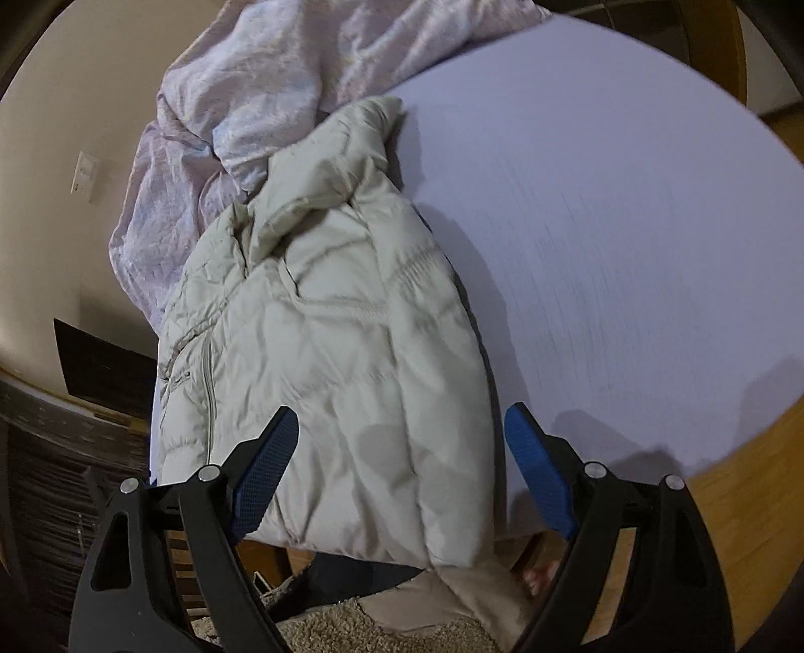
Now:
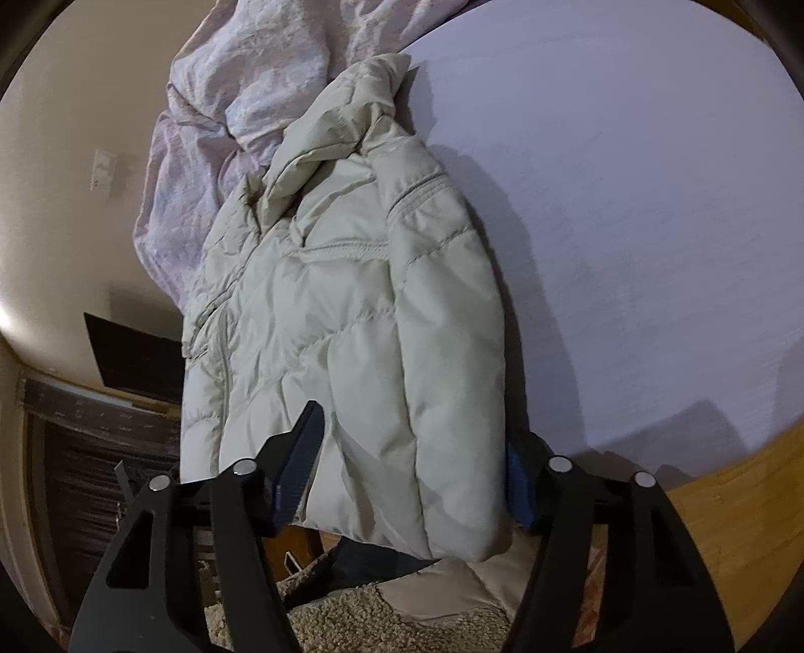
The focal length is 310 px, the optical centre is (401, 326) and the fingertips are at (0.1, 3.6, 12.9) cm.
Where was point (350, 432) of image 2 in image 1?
[362, 471]
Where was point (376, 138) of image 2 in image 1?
[368, 192]
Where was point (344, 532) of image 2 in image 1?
[346, 552]
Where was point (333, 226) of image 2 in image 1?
[332, 283]
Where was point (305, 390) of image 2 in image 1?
[310, 432]
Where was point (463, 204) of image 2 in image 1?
[452, 279]
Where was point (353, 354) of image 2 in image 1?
[361, 408]
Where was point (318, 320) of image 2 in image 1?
[321, 371]
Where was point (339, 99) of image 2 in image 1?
[335, 146]
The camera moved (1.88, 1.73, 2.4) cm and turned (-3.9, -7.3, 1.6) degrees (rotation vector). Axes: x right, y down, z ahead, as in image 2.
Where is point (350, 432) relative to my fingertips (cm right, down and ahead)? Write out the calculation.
Same point in image 1: (362, 471)
Lens distortion: small
Without the rotation = (362, 471) rotated by (3.9, 7.3, -1.6) degrees = (406, 446)
Disparity in x = 406 − 350 = 56 px
Pixels from centre = 406 − 401 = 5 px
Depth = (focal length × move right − pixels from centre × move ahead) / disparity = (310 × 1.88 − 5 × 2.4) / 56 = (582.8 − 12) / 56 = 570.8 / 56 = 10.2 cm
Right of the camera ≈ -1.8 cm
Down from the camera ≈ 3.7 cm
From the fingertips = (right, down, depth) − fingertips = (-1.8, 3.7, 10.2) − (0.1, 3.6, 12.9) = (-1.9, 0.1, -2.7) cm
Is that point where the fingertips would close? maybe
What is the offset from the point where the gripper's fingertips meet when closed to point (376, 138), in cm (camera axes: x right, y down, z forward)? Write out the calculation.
Same point in image 1: (368, 192)
Lens distortion: too large to triangulate
Depth by eye ≈ 19.7 cm
Right of the camera ≈ -1.8 cm
Down from the camera ≈ -13.8 cm
From the fingertips = (right, down, depth) − fingertips = (-1.8, -13.8, 19.7) − (0.1, 3.6, 12.9) = (-1.9, -17.4, 6.8) cm
Is that point where the fingertips would close? no
